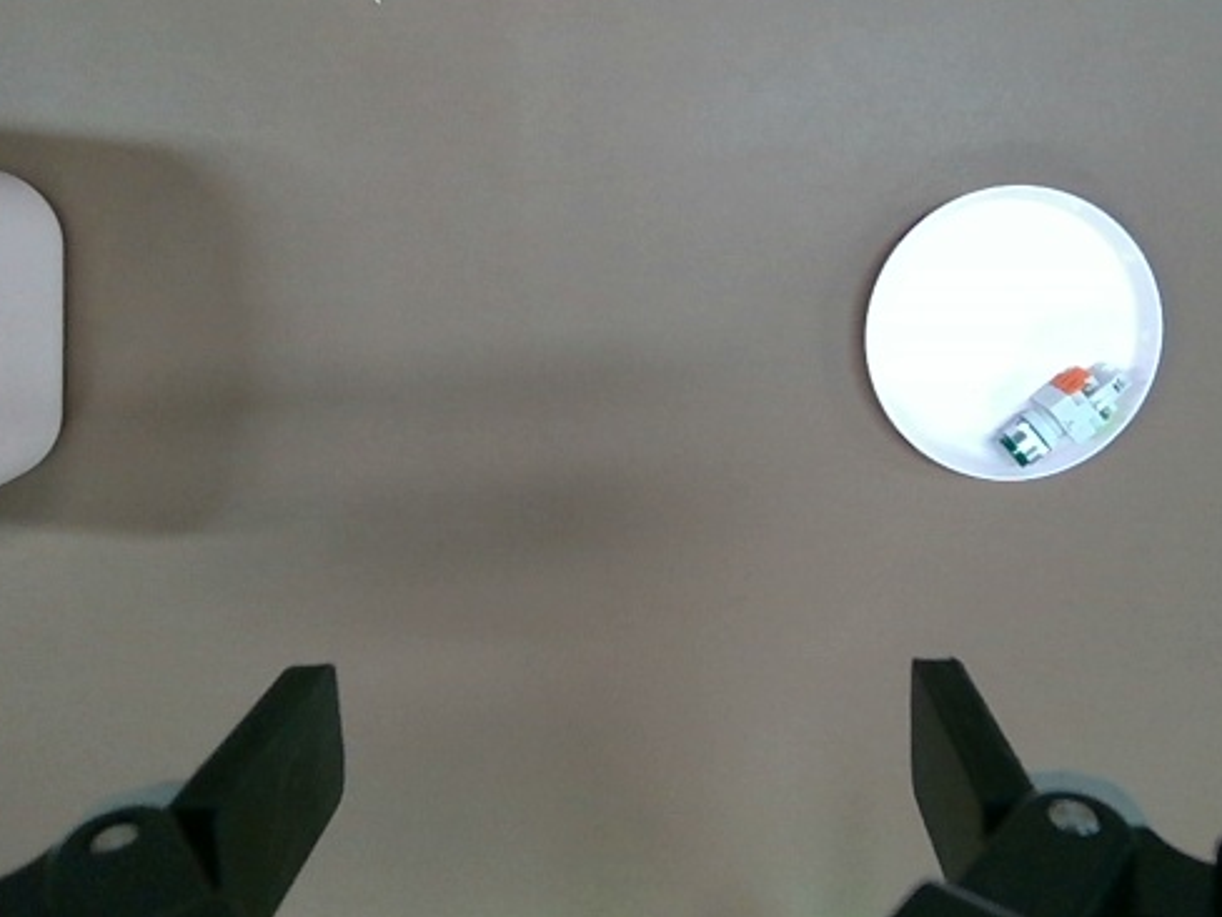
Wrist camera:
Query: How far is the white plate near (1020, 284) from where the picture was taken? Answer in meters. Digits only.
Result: 0.608
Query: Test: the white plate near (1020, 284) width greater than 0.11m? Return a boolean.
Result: true
